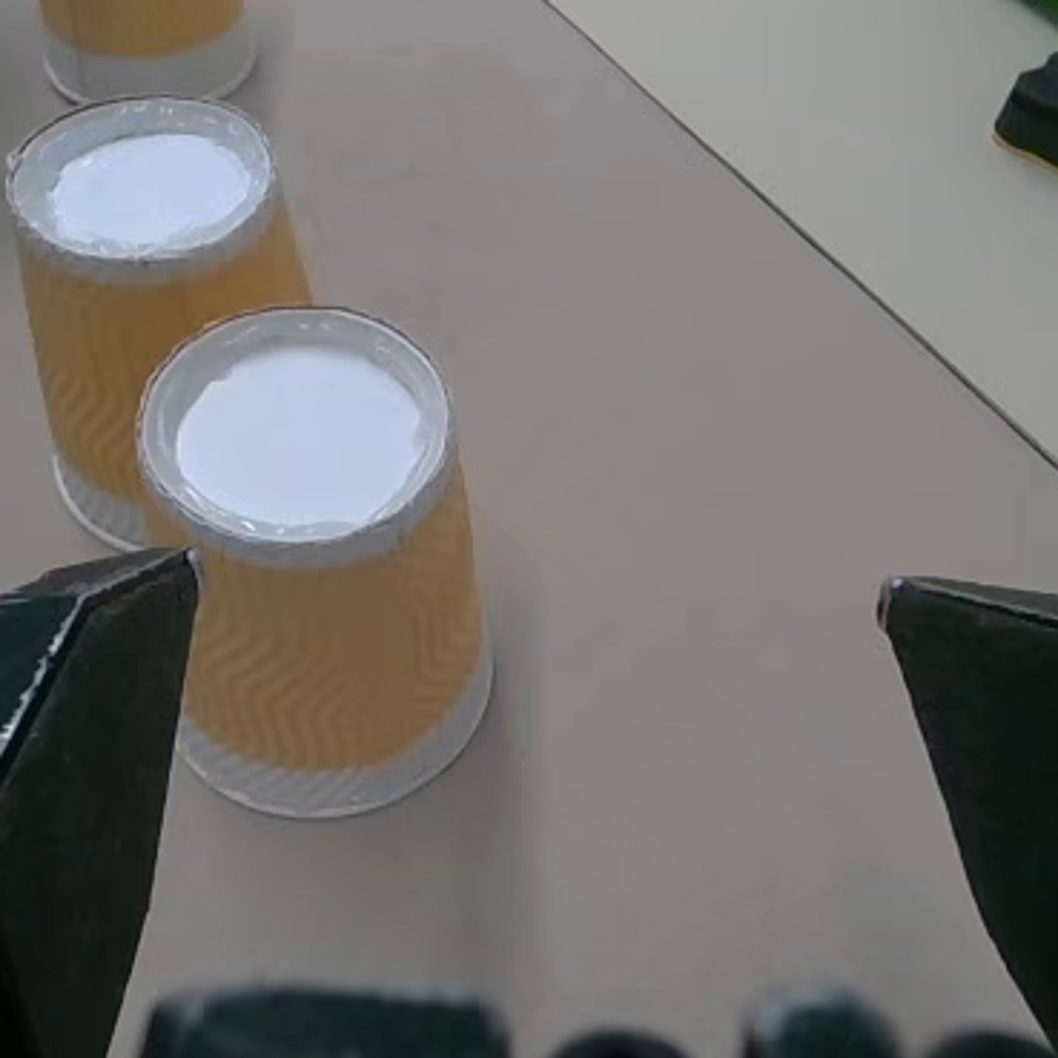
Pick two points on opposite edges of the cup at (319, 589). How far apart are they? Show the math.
True span ≈ 10.2 cm
Edge pixels: (286, 312), (347, 813)
Span in the image = √((347 - 286)² + (813 - 312)²) = 505 px
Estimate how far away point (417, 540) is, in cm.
18.9
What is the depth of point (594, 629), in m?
0.268
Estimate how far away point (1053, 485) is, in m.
0.302
